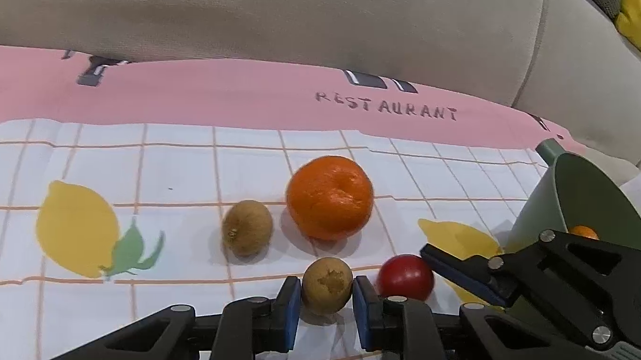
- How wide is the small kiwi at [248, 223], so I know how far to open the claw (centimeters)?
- Around 2.5 centimeters.
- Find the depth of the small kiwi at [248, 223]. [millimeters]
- Around 168 millimeters.
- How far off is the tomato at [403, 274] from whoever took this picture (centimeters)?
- Around 17.3 centimeters.
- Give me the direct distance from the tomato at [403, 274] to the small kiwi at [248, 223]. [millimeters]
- Around 81 millimeters.
